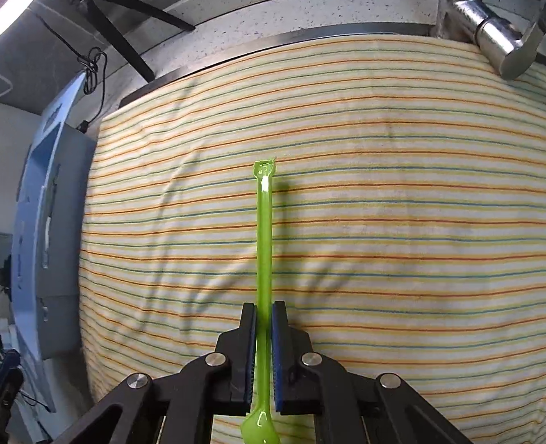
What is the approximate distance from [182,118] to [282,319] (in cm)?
16.5

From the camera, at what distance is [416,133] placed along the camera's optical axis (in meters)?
0.12

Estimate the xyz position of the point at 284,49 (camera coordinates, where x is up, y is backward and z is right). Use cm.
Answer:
(12.9, -15.7, 1.0)

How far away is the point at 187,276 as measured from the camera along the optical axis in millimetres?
152

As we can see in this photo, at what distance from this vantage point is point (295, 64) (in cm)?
15.3

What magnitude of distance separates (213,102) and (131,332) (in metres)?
0.19

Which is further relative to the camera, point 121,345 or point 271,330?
point 121,345

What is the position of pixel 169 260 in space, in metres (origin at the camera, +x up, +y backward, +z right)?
(-0.025, -0.159, -0.069)

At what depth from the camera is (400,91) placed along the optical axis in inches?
4.92

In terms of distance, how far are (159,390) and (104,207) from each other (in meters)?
0.19

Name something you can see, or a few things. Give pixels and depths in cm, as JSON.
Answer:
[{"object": "long green plastic spoon", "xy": [264, 246], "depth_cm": 12.2}, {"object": "striped towel", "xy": [385, 205], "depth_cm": 11.9}]

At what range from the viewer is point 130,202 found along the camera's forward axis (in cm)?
18.3

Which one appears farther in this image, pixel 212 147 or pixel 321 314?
pixel 212 147

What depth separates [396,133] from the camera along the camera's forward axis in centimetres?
12.3

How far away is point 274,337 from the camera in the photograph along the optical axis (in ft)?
0.30

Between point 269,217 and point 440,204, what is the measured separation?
0.291 ft

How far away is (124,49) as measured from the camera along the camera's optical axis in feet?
0.71

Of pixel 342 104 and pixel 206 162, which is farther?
pixel 206 162
